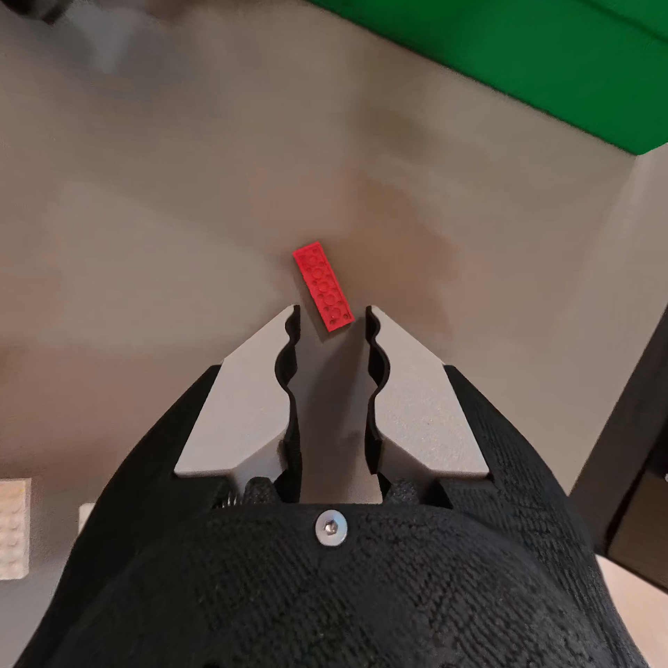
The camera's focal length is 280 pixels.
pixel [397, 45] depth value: 16.5 centimeters
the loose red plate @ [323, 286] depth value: 15.4 centimeters
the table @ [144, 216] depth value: 15.4 centimeters
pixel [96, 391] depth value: 14.9 centimeters
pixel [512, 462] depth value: 6.5 centimeters
